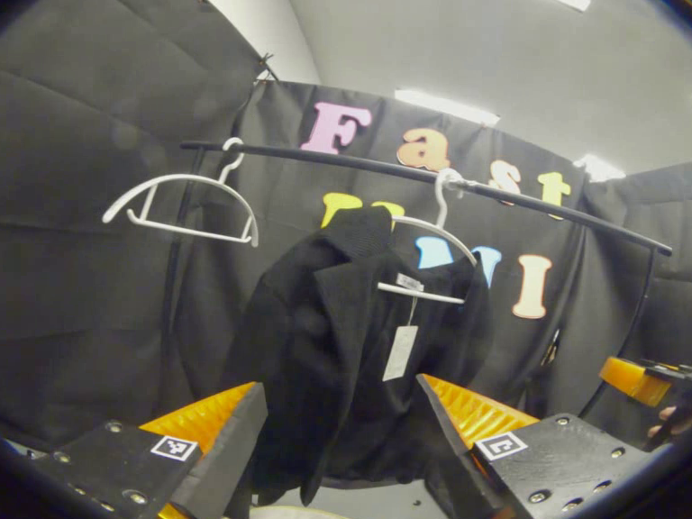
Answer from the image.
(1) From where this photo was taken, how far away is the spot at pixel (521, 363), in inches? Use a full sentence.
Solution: The spot at pixel (521, 363) appears at a camera distance of 34.0 inches.
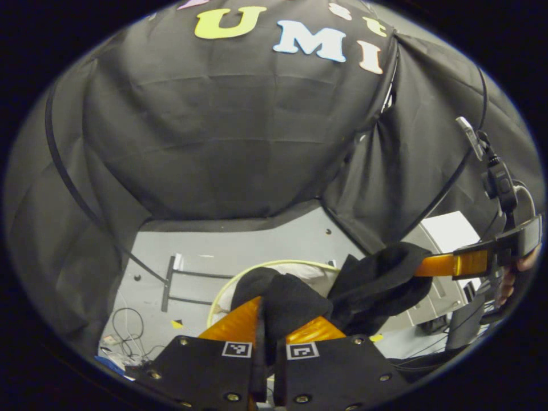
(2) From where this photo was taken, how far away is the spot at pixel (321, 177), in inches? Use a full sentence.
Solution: The spot at pixel (321, 177) appears at a camera distance of 43.6 inches.
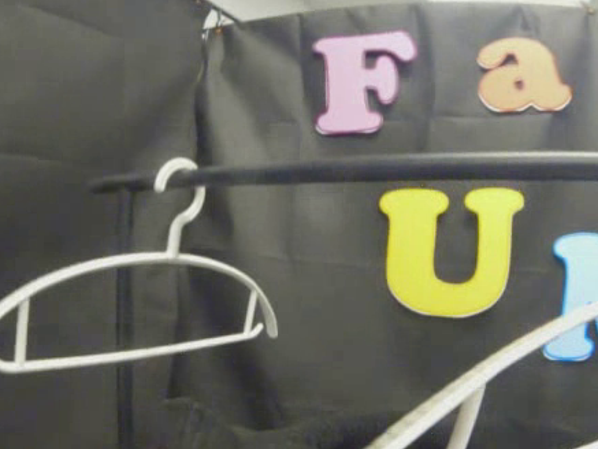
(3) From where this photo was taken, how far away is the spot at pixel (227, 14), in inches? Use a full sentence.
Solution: The spot at pixel (227, 14) appears at a camera distance of 52.3 inches.
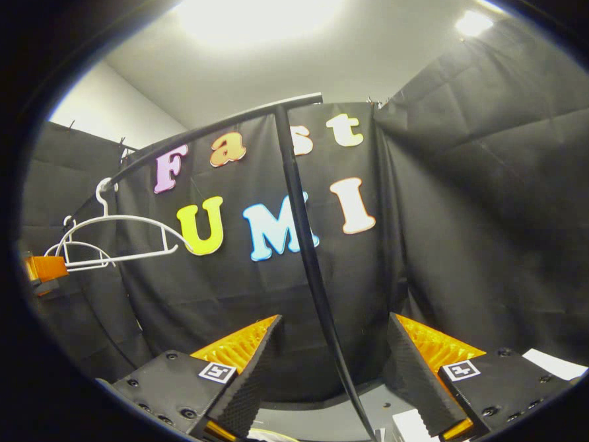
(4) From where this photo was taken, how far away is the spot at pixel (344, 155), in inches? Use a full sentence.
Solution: The spot at pixel (344, 155) appears at a camera distance of 41.5 inches.
